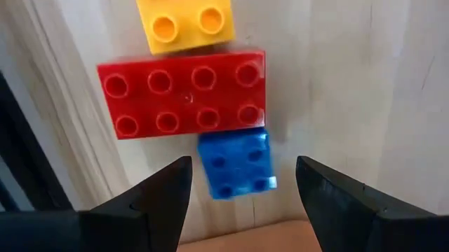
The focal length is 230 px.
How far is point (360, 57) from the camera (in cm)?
10.4
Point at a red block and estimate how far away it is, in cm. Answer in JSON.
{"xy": [183, 94], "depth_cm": 8.5}
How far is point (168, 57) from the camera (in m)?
0.08
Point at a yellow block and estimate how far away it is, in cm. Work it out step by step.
Position in the image: (186, 25)
Endpoints: (144, 28), (232, 13)
Apparent size = sqrt((232 - 144)^2 + (28 - 13)^2) = 89 px
Physical size: about 3.1 cm
Distance = focal length * physical size / apparent size = 230 * 3.1 / 89 = 8.0 cm
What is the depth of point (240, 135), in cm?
9.5
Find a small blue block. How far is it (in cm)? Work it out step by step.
Position in the image: (235, 164)
Endpoints: (204, 168), (271, 157)
Apparent size = sqrt((271 - 204)^2 + (168 - 157)^2) = 68 px
Physical size: about 2.9 cm
Distance = focal length * physical size / apparent size = 230 * 2.9 / 68 = 9.8 cm
